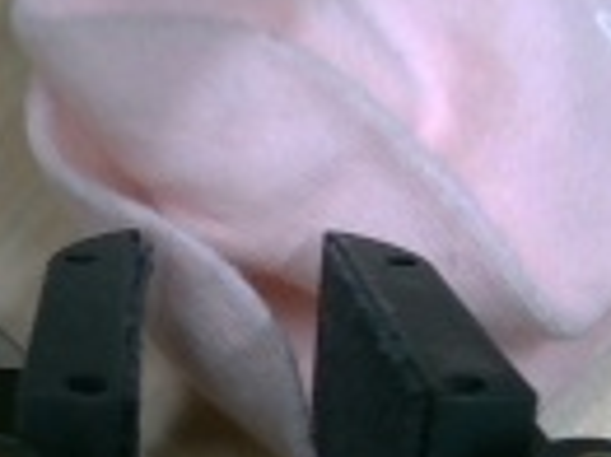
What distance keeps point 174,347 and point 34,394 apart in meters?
0.031

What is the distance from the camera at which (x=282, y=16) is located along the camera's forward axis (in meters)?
0.105

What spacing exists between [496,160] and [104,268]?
4.1 cm

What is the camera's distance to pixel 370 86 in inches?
4.15

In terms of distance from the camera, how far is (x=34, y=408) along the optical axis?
72 millimetres

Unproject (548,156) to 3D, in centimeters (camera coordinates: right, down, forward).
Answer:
(2.4, -0.7, 10.8)

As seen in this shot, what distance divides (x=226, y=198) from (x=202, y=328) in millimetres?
13

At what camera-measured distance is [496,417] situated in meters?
0.076

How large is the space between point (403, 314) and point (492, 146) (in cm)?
2.8

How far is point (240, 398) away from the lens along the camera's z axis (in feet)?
0.333

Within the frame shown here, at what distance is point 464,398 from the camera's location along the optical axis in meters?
0.075

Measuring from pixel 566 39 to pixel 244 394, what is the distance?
0.164 ft

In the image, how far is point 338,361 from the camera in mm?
93

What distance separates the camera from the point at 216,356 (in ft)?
0.331

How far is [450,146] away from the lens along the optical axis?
0.107 metres

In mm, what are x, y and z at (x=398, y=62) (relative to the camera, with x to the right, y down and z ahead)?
(9, -17, 107)

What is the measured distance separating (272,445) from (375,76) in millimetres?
40

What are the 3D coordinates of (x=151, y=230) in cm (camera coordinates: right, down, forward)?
(-1.6, 0.0, 10.2)
